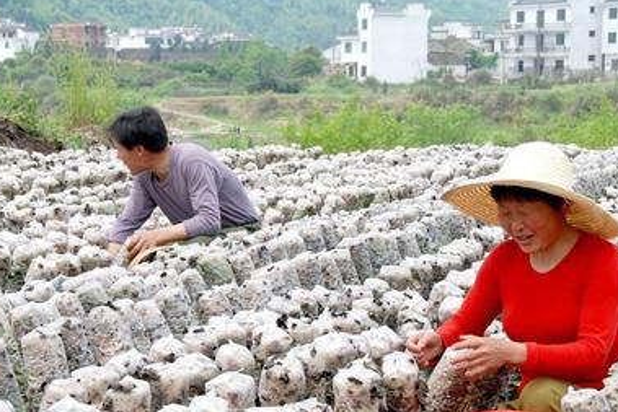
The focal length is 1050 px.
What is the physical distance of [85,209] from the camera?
22.1ft

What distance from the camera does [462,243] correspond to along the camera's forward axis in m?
5.24

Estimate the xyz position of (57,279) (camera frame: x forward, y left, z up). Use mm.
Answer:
(4286, 1040, -303)

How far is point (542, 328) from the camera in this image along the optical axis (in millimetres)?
3406

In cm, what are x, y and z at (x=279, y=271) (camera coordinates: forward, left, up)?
(437, 12, -27)

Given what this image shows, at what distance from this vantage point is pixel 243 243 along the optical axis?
5104 mm

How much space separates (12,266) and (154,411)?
7.04 feet

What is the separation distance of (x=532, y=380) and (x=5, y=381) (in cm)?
168

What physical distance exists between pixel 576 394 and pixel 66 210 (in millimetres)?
4245

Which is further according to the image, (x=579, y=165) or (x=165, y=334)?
(x=579, y=165)

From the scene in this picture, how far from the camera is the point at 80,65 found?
13.9m

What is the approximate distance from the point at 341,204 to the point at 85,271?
260 cm

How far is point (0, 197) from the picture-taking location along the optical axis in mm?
7076

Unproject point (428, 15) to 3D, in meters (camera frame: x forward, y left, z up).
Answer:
(55.26, -6.13, 9.86)

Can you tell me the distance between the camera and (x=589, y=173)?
8.32 meters

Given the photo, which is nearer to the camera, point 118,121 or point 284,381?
point 284,381

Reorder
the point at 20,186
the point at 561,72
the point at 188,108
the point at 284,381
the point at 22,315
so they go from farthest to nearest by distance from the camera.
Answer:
1. the point at 561,72
2. the point at 188,108
3. the point at 20,186
4. the point at 22,315
5. the point at 284,381

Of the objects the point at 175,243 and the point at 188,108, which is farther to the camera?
the point at 188,108

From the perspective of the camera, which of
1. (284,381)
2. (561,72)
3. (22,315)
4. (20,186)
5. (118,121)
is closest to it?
(284,381)

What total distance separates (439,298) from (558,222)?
0.85 m

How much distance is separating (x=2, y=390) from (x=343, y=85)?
44870 millimetres

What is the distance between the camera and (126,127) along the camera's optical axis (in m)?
4.96

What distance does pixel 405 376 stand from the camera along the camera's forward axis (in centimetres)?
317
